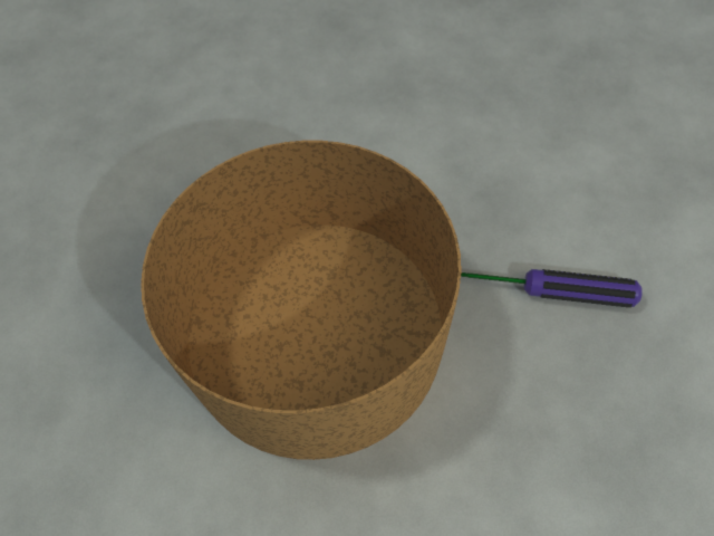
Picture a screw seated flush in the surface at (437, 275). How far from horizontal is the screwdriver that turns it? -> Approx. 3 deg
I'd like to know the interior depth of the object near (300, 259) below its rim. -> Approx. 80 millimetres
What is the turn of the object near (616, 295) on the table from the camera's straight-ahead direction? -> Approx. 78 deg
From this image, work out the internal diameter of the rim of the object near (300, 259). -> Approx. 164 millimetres
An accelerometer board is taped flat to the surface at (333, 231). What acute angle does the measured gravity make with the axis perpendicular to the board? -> Approx. 1 deg
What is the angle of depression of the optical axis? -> Approx. 58 deg
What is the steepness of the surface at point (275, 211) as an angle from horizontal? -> Approx. 87 deg
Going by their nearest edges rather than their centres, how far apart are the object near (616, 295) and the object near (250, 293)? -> Approx. 15 millimetres
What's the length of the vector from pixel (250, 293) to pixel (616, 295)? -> Approx. 231 millimetres
